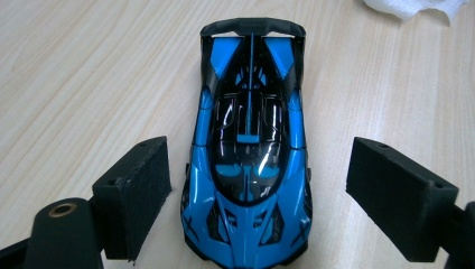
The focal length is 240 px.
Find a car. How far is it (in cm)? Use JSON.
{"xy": [247, 206], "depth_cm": 12.2}
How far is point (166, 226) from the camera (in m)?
0.142
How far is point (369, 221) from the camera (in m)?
0.138
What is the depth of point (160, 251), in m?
0.137
